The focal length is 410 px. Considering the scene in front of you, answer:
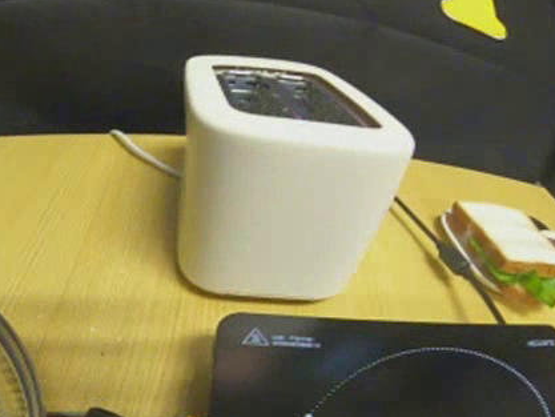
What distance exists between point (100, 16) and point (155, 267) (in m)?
0.395

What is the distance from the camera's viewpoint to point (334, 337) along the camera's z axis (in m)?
0.221

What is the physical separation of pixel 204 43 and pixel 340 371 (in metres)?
0.469

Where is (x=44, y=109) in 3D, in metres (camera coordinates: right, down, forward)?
(-0.326, -0.184, 0.521)

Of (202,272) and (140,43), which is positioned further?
(140,43)

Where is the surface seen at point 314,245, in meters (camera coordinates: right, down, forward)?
(0.024, 0.024, 0.247)

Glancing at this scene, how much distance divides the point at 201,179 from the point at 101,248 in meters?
0.130

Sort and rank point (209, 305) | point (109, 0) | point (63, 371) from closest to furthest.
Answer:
point (63, 371)
point (209, 305)
point (109, 0)

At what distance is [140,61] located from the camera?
0.502 metres

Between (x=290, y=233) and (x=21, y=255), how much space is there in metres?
0.212

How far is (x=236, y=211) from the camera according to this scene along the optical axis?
0.747 feet

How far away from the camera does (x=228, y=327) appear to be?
0.211 meters

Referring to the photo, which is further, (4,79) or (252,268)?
(4,79)

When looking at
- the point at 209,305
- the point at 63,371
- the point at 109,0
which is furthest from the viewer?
the point at 109,0

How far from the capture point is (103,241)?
0.301 m

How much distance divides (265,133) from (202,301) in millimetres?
147

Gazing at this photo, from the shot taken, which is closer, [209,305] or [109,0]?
[209,305]

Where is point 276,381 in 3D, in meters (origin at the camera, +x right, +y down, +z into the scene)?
(0.006, 0.095, 0.188)

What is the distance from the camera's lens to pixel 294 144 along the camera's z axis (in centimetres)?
19.7

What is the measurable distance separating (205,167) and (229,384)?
0.418ft

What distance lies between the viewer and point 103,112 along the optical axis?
545mm

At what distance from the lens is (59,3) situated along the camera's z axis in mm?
415

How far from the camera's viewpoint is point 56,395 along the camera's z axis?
7.16 inches
